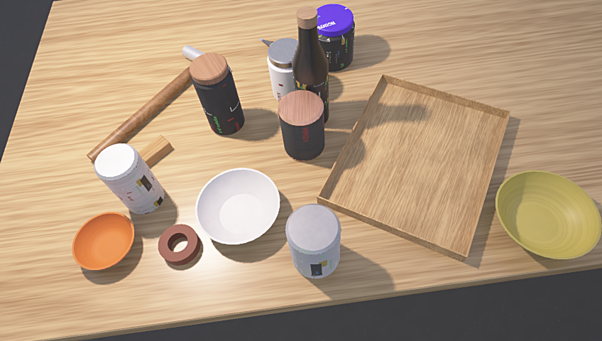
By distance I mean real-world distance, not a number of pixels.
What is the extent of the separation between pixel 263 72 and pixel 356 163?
29.5 centimetres

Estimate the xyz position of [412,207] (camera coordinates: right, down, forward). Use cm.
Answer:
(18.2, 5.9, 66.6)

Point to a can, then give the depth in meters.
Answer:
[314,240], 0.532 meters

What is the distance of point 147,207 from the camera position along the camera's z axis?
0.68m

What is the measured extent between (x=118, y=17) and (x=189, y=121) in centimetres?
39.7

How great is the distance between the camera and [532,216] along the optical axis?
64.3cm

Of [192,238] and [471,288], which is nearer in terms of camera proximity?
[192,238]

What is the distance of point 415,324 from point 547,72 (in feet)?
3.18

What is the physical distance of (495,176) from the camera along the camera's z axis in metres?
0.69

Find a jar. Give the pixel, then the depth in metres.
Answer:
[336, 35], 0.760 metres

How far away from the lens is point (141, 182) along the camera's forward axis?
63.0 centimetres

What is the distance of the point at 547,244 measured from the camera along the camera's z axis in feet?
2.03

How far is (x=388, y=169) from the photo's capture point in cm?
70.6

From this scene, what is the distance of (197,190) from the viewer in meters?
0.71

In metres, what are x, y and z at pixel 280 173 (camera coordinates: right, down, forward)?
(-0.037, 0.006, 0.720)

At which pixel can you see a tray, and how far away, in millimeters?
[418,165], 707 millimeters

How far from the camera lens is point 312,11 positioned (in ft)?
1.93

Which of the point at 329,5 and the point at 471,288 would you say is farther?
the point at 471,288

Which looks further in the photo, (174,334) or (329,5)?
(174,334)

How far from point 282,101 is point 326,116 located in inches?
4.86

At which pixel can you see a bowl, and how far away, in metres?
(103, 241), 0.669 metres
